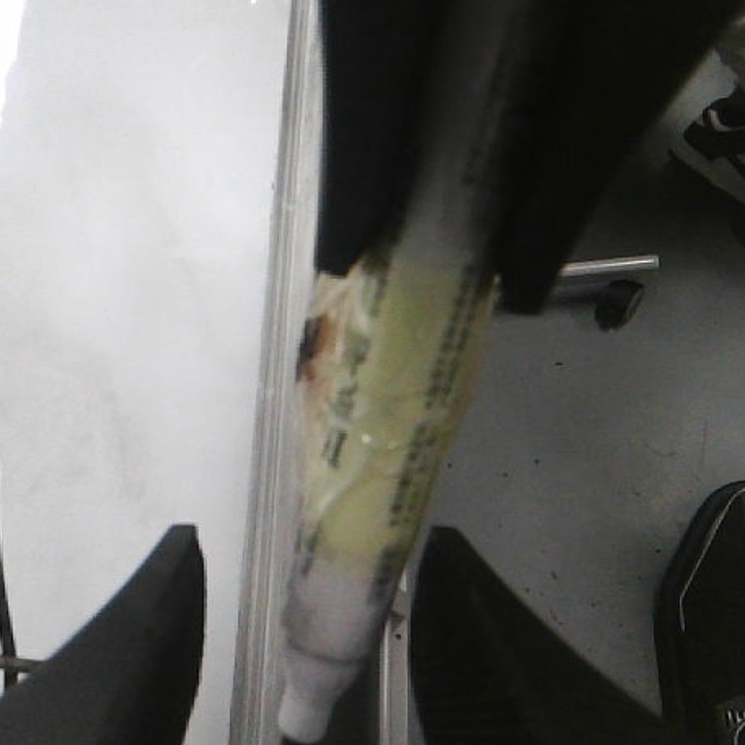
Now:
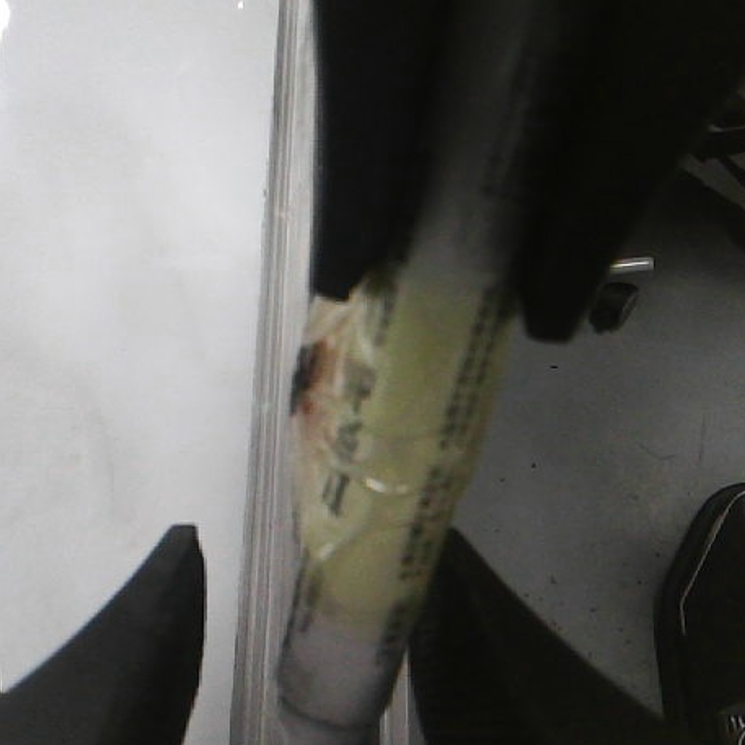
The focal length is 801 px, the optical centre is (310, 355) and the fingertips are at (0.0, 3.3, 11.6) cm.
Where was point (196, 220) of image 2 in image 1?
[206, 212]
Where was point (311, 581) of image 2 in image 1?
[311, 529]
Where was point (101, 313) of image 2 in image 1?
[115, 300]
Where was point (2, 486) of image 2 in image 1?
[20, 461]
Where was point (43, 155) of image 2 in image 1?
[55, 147]
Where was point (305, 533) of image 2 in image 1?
[307, 486]
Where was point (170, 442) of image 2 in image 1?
[179, 424]
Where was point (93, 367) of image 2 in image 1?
[107, 351]
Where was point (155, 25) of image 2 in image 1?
[168, 22]
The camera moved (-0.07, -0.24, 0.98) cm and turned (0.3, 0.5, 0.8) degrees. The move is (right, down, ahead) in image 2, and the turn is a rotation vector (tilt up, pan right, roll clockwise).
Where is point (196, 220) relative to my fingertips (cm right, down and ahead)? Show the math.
In image 1: (206, 212)
Lens distortion: small
Corrected for the turn = (206, 212) rotated by (-0.3, -0.5, -0.8) degrees = (197, 218)
Disparity in y = 218 - 220 = -2 px, too small to triangulate
Estimated depth: about 26.5 cm
Right of the camera = (x - centre x) * depth / focal length = (196 - 310) * 26.5 / 801 = -3.8 cm
Down from the camera = (y - centre y) * depth / focal length = (220 - 355) * 26.5 / 801 = -4.5 cm
Offset = (right, down, depth) - fingertips = (-3.8, -4.5, 26.5) - (0.0, 3.3, 11.6) = (-3.8, -7.8, 14.9) cm
Between the fingers? no
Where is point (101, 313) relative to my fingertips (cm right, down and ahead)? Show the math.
In image 1: (115, 300)
Lens distortion: small
Corrected for the turn = (115, 300) rotated by (-0.3, -0.5, -0.8) degrees = (107, 307)
Disparity in x = 107 - 101 = 6 px, too small to triangulate
Estimated depth: about 23.5 cm
Right of the camera = (x - centre x) * depth / focal length = (101 - 310) * 23.5 / 801 = -6.1 cm
Down from the camera = (y - centre y) * depth / focal length = (313 - 355) * 23.5 / 801 = -1.2 cm
Offset = (right, down, depth) - fingertips = (-6.1, -1.2, 23.5) - (0.0, 3.3, 11.6) = (-6.1, -4.5, 11.9) cm
Between the fingers? no
